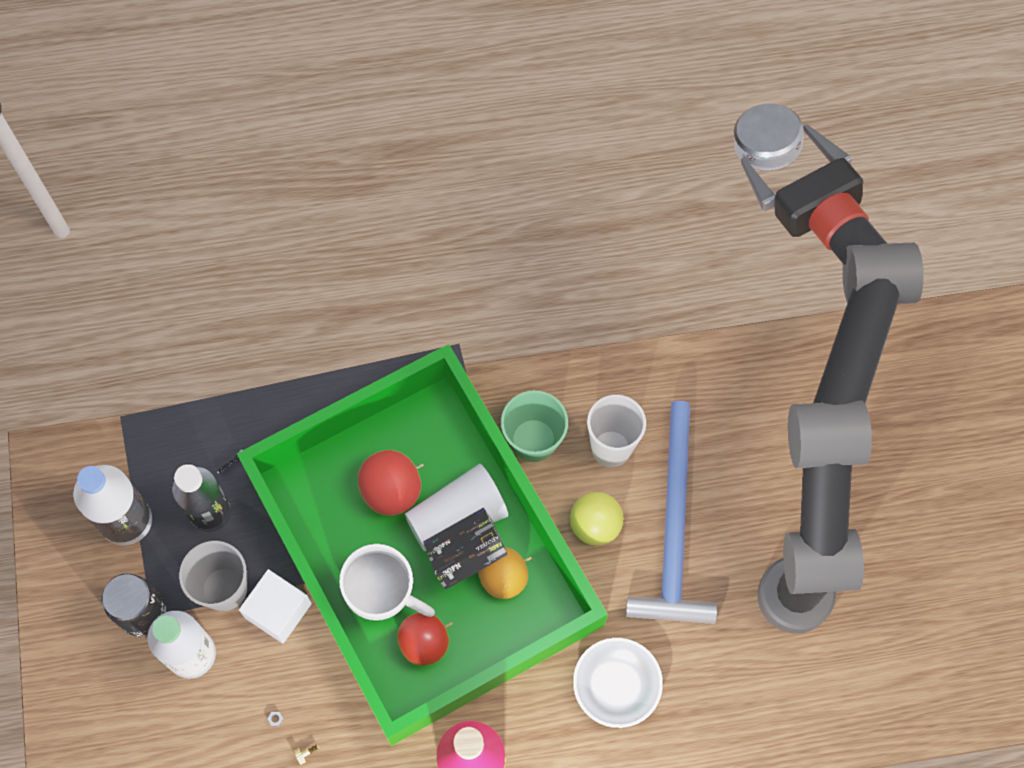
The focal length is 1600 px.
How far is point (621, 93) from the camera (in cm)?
305.0
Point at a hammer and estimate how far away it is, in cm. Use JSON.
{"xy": [674, 537], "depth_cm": 200.6}
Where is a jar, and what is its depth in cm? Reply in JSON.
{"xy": [132, 603], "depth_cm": 190.4}
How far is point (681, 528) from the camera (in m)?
2.012
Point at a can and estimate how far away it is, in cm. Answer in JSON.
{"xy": [768, 136], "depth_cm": 196.7}
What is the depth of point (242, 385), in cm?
284.5
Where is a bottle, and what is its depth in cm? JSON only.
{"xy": [201, 498], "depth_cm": 192.1}
